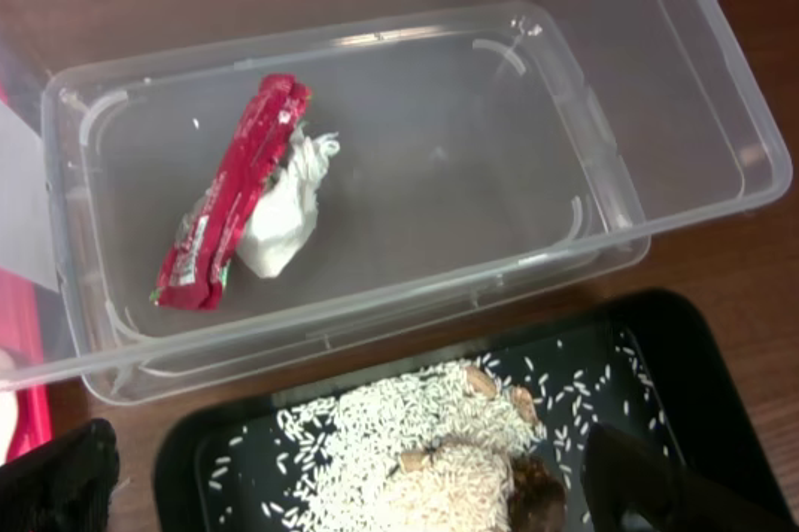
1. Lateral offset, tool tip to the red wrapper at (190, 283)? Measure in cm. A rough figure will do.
left by 7
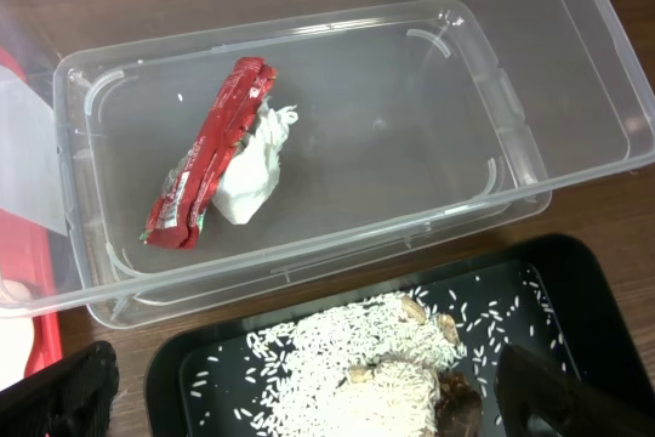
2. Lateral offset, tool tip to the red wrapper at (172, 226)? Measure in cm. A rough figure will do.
left by 7
